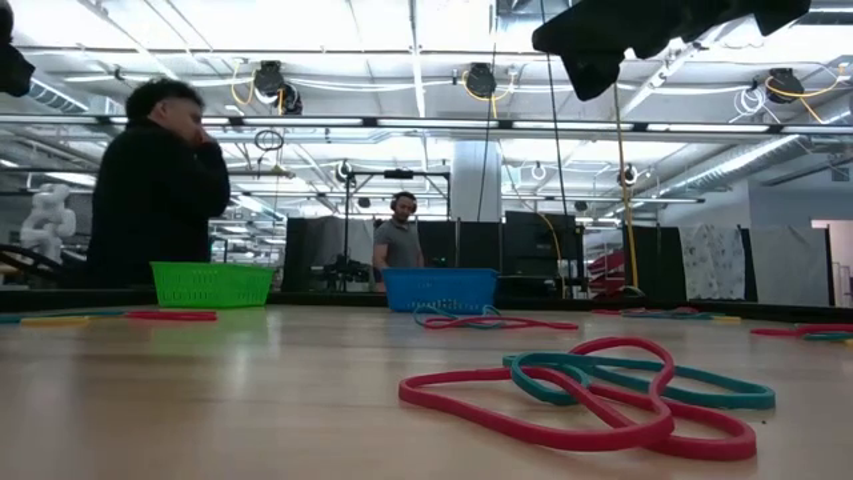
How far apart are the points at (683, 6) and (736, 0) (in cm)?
4.2
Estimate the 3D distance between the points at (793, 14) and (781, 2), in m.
0.014
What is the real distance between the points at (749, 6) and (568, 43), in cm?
14.9
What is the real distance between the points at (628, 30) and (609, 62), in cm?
3.7
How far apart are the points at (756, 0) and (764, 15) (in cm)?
3.8
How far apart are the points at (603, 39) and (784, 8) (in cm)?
16.3
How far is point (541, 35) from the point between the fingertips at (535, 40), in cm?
0.6
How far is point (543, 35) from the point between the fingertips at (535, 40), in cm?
0.7
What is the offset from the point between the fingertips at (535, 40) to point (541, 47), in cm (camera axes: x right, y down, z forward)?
0.5, 0.5, 0.0
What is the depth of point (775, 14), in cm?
34.3
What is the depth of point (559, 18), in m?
0.305
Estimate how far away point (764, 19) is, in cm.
35.2
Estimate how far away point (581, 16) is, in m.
0.303
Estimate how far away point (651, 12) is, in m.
0.285
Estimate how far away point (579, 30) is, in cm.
30.3
